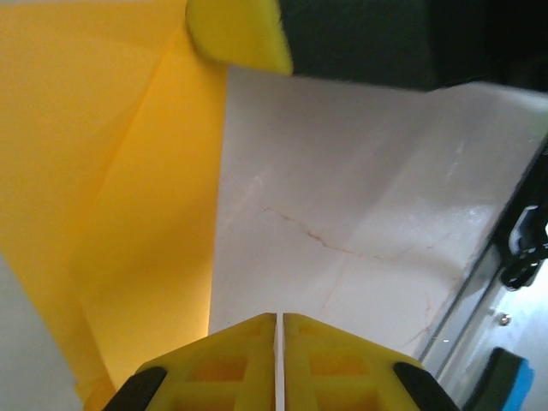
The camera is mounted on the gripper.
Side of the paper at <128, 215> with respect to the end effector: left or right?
left
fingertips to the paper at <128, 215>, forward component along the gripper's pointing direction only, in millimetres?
23 mm
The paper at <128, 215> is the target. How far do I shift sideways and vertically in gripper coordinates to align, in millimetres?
47 mm to the left; 24 mm up
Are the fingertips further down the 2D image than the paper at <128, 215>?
yes
